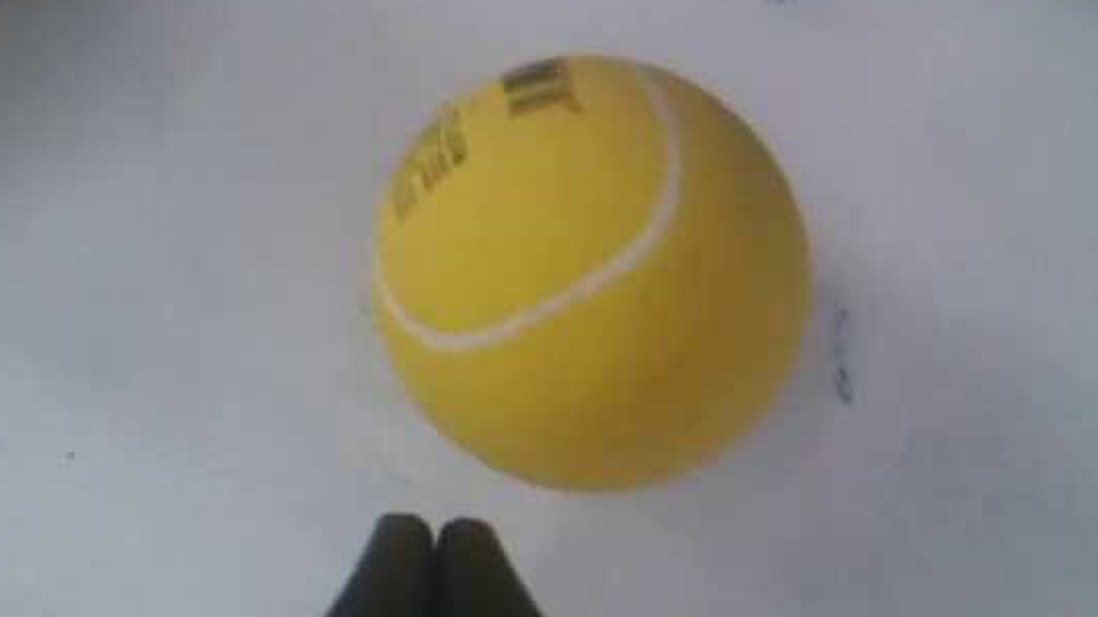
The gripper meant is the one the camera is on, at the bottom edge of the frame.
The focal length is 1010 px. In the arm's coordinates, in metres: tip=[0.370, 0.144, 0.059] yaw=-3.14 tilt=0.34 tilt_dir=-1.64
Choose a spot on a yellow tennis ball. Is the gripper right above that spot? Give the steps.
Yellow tennis ball: at (591, 261)
Where the gripper would land: (419, 512)
Offset right in the image ≈ 0.015 m
Offset up in the image ≈ 0.039 m
Image right, in the arm's axes = (cos(yaw), sin(yaw)) = (cos(-3.14), sin(-3.14)) = (-1.000, -0.002)
Image up, in the arm's axes = (-sin(yaw), cos(yaw)) = (0.002, -1.000)
Move = offset right × image right + offset up × image up = 0.015 × (-1.000, -0.002) + 0.039 × (0.002, -1.000) = (-0.015, -0.039) m
Goal = tip + move = (0.370, 0.144) + (-0.015, -0.039) = (0.355, 0.105) m
Length of the move = √((-0.015)² + (-0.039)²) = 0.042 m
Lined up (within 0.02 m)? 0.042 ≥ 0.02, so no
